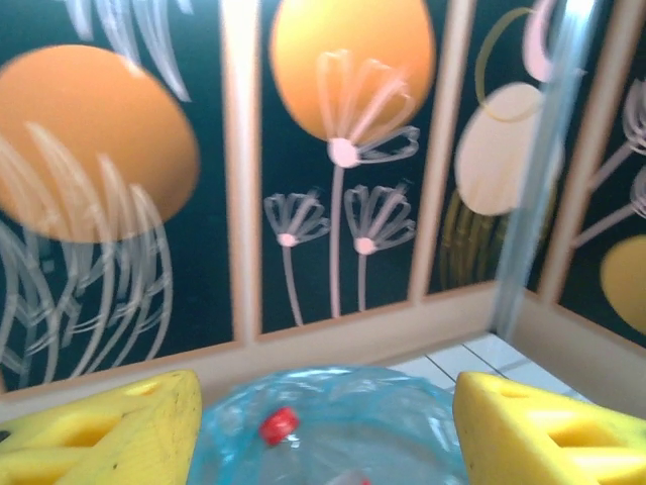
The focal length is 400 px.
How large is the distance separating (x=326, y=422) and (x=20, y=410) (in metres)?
0.47

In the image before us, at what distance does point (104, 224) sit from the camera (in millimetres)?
501

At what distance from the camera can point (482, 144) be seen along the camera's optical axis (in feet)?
2.42

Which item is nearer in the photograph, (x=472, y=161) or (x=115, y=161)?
(x=115, y=161)

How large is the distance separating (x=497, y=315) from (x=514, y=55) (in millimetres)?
560

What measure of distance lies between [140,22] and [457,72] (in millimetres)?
479

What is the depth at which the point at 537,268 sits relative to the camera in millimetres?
853

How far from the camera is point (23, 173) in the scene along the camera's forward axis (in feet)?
1.46

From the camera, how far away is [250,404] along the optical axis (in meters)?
0.31

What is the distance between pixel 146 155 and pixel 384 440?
0.42 m

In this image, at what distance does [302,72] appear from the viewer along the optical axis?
0.54 metres

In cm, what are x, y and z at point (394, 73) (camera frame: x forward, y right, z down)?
(60.4, 11.1, -26.1)

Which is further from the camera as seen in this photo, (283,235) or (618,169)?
(618,169)

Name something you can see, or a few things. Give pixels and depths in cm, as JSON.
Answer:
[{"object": "red cap", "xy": [280, 424], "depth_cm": 30.9}, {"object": "bag", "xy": [342, 404], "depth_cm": 32.6}]

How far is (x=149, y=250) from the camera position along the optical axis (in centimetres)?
53.8

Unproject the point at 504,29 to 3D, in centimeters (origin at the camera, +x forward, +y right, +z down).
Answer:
(66.6, 30.8, -36.2)

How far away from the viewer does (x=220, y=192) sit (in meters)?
0.55

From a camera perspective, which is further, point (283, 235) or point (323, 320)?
point (323, 320)
